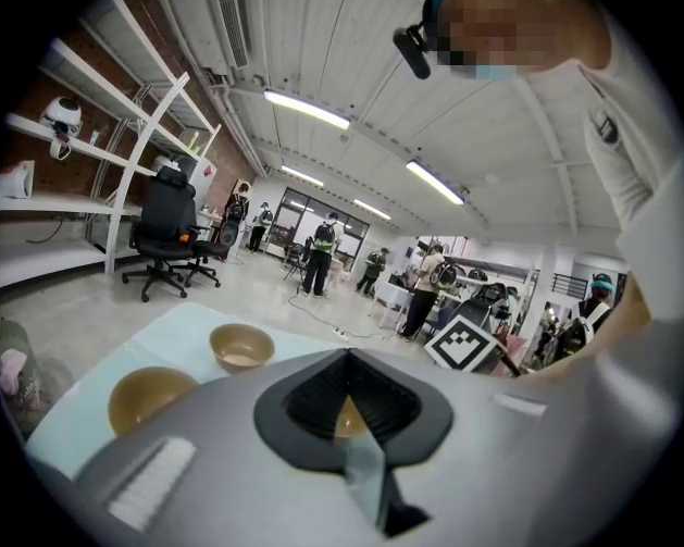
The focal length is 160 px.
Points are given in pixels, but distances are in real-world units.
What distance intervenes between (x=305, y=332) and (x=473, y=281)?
3.03m

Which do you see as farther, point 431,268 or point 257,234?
point 257,234

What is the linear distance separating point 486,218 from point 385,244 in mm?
2840

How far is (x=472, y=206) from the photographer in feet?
8.76

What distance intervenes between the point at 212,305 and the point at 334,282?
2.30 m

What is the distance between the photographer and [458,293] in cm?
330.4

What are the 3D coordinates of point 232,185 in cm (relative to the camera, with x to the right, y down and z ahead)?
(-293.5, -234.3, 360.1)

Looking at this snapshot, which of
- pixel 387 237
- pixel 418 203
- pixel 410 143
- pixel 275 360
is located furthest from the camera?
pixel 387 237

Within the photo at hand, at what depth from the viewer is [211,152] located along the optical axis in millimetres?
2234

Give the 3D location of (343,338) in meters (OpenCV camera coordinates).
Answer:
(0.012, 0.789, 1.905)

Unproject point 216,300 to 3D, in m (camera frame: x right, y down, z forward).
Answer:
(-1.314, 0.289, 1.481)

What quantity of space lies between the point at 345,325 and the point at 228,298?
1.55m

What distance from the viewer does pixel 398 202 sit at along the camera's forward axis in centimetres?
413.4

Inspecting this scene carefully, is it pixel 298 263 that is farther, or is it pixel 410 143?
pixel 298 263

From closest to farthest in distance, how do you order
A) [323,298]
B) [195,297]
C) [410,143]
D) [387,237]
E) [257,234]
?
[195,297], [410,143], [323,298], [257,234], [387,237]

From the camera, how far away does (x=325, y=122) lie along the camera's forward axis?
2122 millimetres

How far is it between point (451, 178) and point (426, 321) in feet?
8.42

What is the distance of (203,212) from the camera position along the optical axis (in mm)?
2754

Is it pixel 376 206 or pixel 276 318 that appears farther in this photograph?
pixel 376 206

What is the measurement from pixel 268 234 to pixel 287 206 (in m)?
1.02

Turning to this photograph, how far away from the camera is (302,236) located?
4.67 meters

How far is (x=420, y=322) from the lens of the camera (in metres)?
2.57

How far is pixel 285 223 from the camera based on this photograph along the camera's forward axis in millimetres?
4561
